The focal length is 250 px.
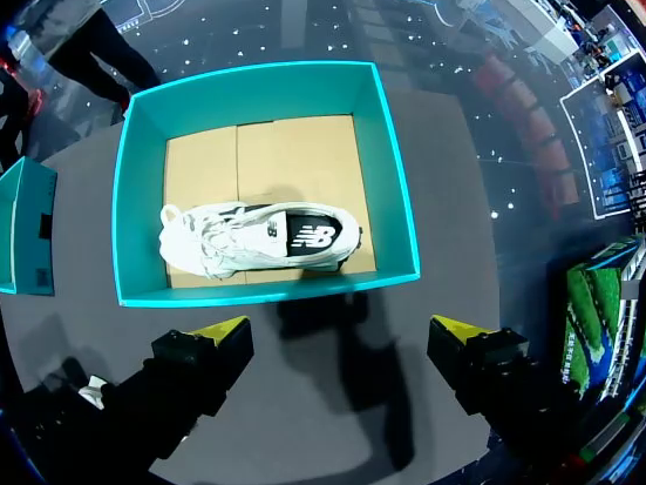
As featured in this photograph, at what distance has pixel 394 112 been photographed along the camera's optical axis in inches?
17.25

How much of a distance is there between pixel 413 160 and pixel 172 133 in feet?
1.492

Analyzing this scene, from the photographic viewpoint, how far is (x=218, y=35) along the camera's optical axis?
41.1 cm

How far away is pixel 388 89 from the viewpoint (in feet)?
1.454

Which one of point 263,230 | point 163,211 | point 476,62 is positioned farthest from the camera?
point 476,62

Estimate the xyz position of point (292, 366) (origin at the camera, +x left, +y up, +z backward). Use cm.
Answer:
(5.3, -20.5, -37.3)

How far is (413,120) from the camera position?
0.441 m

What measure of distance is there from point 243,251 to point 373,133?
0.789ft

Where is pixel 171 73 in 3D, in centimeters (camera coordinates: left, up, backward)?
(35.8, 37.8, -39.3)

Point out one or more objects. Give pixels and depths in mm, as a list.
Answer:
- tan cardboard liner (299,155): 401 mm
- white shoe (258,237): 288 mm

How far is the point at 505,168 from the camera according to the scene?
19.89 inches

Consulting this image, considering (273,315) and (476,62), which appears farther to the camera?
(476,62)

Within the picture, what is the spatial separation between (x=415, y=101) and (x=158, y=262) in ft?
1.913

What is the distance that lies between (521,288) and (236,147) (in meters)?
0.827

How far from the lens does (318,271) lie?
38.6cm

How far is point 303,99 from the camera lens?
35.1 centimetres

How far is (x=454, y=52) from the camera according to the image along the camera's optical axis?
51.3cm

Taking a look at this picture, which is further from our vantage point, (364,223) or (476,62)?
(476,62)
